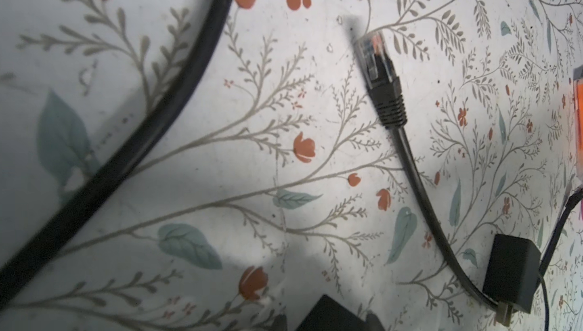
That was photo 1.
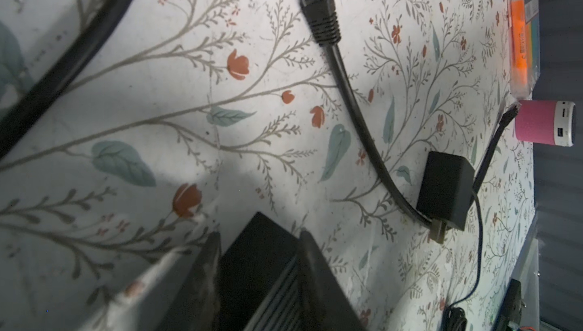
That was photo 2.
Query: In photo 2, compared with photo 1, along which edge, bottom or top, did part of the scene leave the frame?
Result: top
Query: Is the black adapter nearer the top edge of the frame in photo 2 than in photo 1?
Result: yes
